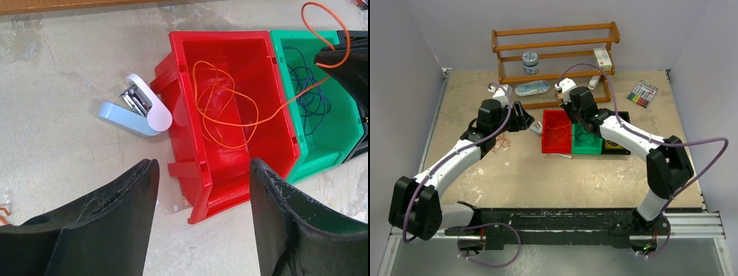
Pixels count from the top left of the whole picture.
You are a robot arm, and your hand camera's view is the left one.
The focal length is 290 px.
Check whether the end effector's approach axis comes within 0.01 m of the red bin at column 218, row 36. No.
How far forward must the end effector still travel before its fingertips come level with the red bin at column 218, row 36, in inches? I'd say 6.6 in.
